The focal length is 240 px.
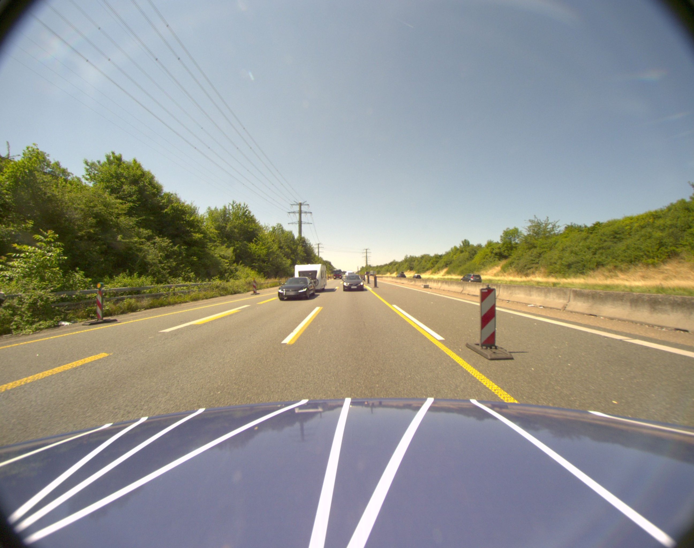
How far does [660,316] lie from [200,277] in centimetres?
2702

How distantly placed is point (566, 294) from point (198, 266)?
1039 inches

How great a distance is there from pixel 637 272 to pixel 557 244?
1493 cm

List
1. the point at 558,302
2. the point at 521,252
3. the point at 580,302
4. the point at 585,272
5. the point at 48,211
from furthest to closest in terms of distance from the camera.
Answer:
the point at 521,252, the point at 585,272, the point at 48,211, the point at 558,302, the point at 580,302

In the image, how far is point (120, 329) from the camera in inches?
325

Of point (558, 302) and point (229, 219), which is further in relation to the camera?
point (229, 219)

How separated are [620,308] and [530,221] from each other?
46129 mm

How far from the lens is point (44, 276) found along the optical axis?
32.2 feet

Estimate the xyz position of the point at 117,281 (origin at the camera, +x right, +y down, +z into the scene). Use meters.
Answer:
(-14.06, 0.32, 14.81)

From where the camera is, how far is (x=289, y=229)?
74.7 m

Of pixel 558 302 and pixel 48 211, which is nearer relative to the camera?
pixel 558 302

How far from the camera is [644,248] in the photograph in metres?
24.4

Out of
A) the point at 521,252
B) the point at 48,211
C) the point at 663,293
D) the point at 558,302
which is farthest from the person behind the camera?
the point at 521,252

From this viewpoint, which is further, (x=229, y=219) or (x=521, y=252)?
(x=521, y=252)

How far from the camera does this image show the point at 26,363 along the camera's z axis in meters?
5.13

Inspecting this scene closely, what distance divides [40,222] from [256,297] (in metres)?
11.2

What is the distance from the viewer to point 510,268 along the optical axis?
45.0 m

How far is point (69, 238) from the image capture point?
12189mm

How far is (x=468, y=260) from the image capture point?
6624 cm

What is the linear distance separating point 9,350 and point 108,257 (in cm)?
1132

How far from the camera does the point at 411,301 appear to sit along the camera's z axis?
13.3m

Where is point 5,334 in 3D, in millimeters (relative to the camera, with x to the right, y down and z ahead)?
(-10532, 1774, 7494)

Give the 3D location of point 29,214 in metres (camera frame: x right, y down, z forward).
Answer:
(-15.75, -3.07, 12.04)
